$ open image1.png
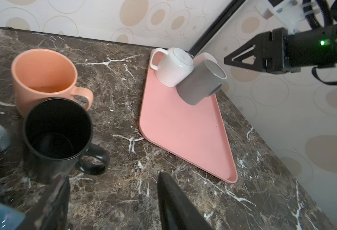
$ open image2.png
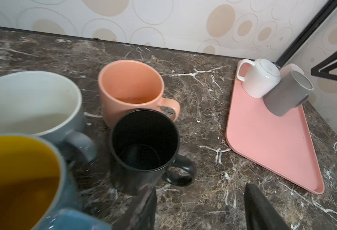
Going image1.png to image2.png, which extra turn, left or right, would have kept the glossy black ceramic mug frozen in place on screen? right
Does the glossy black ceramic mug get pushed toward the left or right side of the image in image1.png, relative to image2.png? left
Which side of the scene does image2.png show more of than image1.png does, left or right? left
